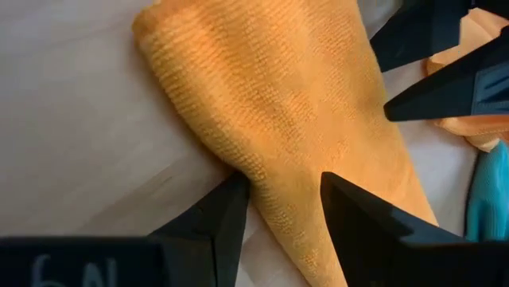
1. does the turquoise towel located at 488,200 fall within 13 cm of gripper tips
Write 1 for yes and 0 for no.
0
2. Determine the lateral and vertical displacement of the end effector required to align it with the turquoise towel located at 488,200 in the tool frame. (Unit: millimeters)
right by 243 / down by 99
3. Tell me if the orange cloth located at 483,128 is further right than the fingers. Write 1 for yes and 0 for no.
1
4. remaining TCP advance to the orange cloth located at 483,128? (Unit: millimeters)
125
